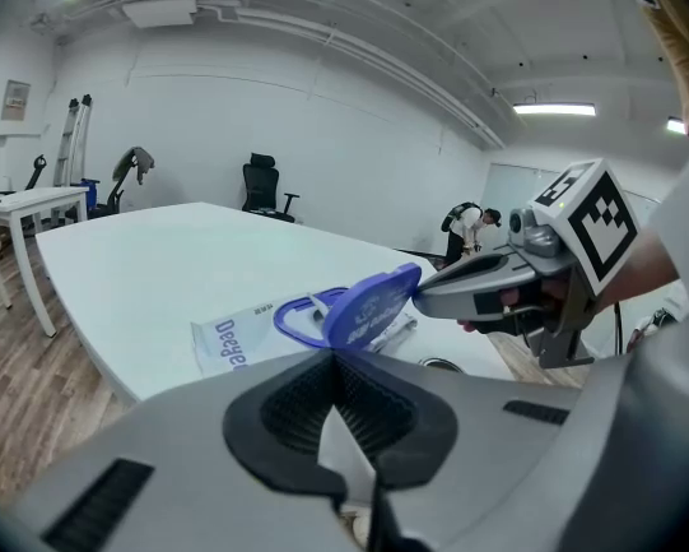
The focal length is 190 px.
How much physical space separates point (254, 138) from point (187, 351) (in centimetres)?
280.9

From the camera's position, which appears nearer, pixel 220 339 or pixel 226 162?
pixel 220 339

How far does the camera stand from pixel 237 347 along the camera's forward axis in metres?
0.134

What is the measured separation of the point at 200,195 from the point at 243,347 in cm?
287.5

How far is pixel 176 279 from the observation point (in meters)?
0.206

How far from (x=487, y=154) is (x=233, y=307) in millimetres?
5344

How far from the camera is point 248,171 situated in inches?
76.78

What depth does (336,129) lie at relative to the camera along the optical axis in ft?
7.505

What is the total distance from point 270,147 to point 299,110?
660 mm

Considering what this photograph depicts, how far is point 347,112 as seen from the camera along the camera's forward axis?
2.214 metres

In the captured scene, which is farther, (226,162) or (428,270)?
(226,162)

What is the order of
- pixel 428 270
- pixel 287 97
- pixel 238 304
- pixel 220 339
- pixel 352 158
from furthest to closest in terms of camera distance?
pixel 352 158 → pixel 287 97 → pixel 428 270 → pixel 238 304 → pixel 220 339

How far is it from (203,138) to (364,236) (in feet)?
9.391

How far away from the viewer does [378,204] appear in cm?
308.2

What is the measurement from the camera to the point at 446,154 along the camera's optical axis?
3.081 meters

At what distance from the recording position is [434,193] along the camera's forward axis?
3.372 meters

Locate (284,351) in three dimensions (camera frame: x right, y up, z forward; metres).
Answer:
(-0.046, -0.060, 0.143)

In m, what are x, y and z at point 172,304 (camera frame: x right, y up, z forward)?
(-0.191, -0.036, 0.169)

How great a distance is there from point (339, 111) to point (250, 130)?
50.52 inches

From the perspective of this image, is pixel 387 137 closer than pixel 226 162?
No

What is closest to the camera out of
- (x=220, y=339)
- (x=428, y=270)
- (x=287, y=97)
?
(x=220, y=339)

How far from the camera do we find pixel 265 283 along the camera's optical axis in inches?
10.50

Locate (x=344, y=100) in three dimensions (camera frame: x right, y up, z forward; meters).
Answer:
(0.037, 2.508, 2.108)
